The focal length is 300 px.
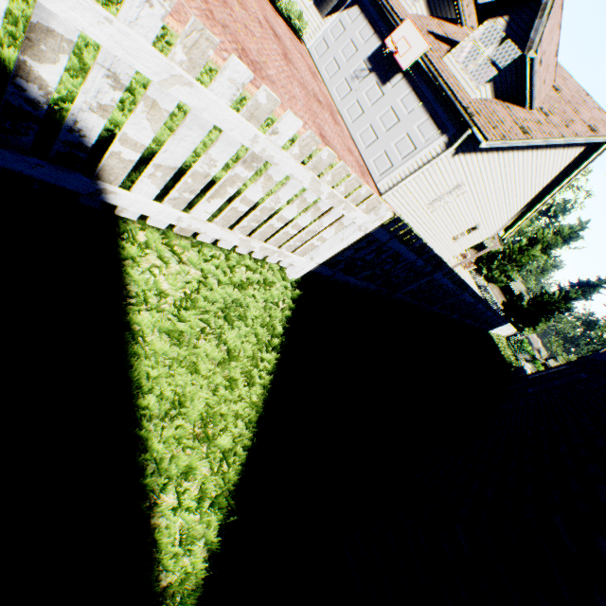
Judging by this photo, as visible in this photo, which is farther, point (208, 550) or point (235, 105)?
point (235, 105)

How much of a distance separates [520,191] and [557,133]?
159 inches

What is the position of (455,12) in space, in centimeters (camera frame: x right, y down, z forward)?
(605, -1149, 1199)

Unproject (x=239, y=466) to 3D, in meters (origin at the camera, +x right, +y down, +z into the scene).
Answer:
(-0.41, 1.06, 1.96)

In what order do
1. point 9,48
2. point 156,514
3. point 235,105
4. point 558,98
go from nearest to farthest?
point 156,514, point 9,48, point 235,105, point 558,98

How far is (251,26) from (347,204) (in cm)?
900

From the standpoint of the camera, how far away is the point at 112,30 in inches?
45.5

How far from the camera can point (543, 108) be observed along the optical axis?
10.9m

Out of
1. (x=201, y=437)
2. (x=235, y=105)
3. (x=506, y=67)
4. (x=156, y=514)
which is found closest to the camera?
(x=156, y=514)

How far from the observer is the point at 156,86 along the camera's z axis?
141cm

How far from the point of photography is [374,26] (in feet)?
41.0

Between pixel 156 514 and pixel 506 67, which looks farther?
pixel 506 67

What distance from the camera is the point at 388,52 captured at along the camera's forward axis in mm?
11977

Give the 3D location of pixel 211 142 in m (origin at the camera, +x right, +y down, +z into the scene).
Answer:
(-1.13, -1.99, 3.76)

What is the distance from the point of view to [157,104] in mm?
1479

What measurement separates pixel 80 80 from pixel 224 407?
303 cm

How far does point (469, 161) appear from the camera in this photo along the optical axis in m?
10.8

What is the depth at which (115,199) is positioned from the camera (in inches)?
72.9

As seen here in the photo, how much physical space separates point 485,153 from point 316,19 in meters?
10.4

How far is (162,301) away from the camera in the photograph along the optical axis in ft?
6.91

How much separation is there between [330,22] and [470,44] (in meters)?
6.83

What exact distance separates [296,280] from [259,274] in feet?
1.87

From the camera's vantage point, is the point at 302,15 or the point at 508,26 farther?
the point at 302,15
